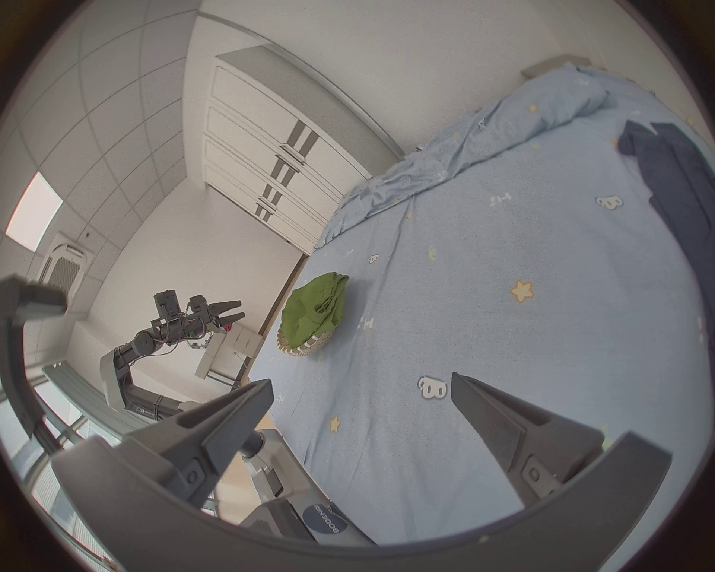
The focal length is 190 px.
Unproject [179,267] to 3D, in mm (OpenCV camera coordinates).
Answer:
(-2889, -323, 2450)

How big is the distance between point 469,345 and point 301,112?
58.88 inches

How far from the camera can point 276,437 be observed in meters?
0.448

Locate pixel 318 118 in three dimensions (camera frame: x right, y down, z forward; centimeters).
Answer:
(-25.7, -113.8, 103.4)

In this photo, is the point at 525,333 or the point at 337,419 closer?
the point at 525,333

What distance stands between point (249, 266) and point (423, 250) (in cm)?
322.7

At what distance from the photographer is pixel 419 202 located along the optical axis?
0.612 m

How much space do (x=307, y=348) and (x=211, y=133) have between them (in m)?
2.097

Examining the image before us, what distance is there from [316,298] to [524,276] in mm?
490

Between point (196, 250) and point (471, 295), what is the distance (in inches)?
145.48

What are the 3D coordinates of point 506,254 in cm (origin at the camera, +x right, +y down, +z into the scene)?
(25.8, -5.5, 27.9)

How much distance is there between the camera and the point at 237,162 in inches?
58.39

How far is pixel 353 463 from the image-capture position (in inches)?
10.48

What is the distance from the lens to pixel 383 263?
567 millimetres

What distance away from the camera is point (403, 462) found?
0.710 feet

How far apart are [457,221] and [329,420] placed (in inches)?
21.42

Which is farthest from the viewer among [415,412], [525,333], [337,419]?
[337,419]

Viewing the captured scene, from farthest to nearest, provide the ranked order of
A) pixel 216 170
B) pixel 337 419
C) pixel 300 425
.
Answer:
1. pixel 216 170
2. pixel 300 425
3. pixel 337 419

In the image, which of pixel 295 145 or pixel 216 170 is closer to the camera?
pixel 295 145

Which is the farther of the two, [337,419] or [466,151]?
[466,151]

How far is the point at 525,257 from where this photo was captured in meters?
0.249

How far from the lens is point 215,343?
262.4cm

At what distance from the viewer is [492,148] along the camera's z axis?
0.415 metres
